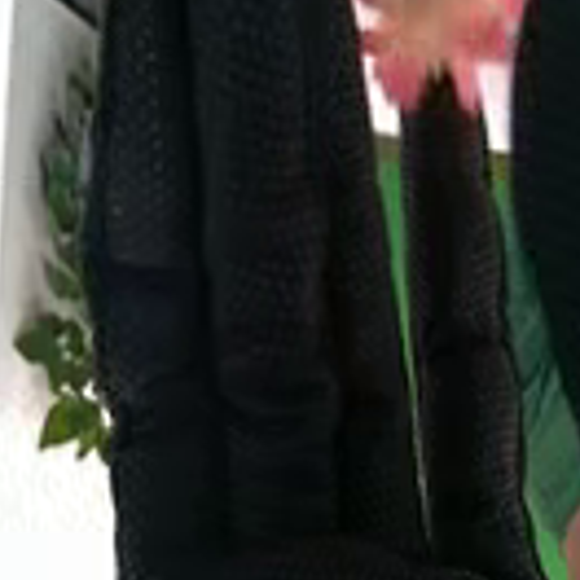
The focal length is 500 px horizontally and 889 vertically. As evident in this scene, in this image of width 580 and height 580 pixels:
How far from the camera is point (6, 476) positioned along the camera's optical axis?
2620 millimetres

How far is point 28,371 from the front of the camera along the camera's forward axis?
2.658 meters

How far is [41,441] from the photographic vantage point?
8.744 feet

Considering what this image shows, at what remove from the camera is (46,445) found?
8.830ft

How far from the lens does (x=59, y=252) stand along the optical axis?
265.9 centimetres

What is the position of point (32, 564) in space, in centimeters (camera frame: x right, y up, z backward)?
(-140.1, -84.9, -281.4)

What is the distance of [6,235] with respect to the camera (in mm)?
2507

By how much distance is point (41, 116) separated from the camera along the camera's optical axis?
2610 mm

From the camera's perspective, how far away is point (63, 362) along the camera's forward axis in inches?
106.65

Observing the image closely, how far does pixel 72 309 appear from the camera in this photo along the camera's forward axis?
272.7cm
